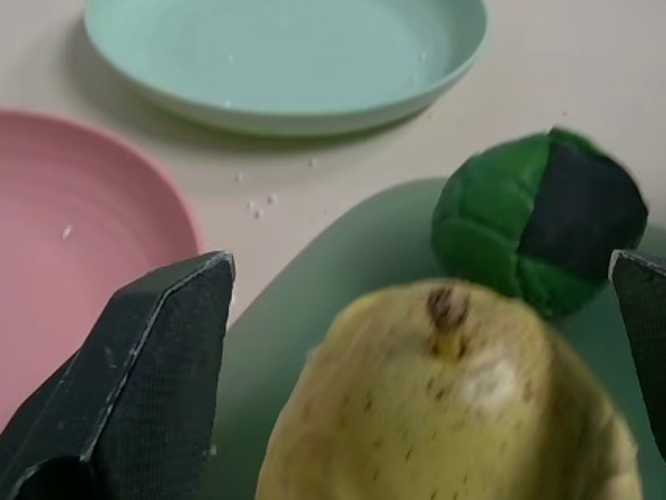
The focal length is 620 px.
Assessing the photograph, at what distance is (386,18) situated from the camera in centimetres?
33.8

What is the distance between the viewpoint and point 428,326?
94mm

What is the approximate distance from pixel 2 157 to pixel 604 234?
0.689ft

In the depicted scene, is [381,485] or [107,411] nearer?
[107,411]

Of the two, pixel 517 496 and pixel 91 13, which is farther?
pixel 91 13

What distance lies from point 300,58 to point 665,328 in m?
0.252

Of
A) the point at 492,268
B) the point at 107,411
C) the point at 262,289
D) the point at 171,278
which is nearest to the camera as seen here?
the point at 107,411

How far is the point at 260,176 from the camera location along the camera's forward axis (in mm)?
247

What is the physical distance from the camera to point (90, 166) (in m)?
0.227

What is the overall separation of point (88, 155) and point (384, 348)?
0.560ft

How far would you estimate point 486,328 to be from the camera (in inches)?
3.75

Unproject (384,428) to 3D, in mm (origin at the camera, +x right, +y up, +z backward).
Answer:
(8, -26, -91)

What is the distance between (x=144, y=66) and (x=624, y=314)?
24.6 cm

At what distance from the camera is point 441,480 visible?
0.087 m

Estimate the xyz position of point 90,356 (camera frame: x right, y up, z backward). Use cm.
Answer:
(-2.6, -1.1, -6.8)

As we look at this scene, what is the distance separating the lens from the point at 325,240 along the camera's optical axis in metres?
0.219

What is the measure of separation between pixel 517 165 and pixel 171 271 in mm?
114

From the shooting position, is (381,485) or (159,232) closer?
(381,485)

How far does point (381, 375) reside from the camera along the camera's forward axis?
0.094 metres

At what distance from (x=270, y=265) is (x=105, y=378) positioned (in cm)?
14.8

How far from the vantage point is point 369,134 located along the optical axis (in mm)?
268

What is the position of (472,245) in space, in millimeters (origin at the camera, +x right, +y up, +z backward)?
(38, 1, -169)

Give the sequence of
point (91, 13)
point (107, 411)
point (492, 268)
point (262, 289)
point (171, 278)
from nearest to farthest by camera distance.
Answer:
point (107, 411) < point (171, 278) < point (492, 268) < point (262, 289) < point (91, 13)
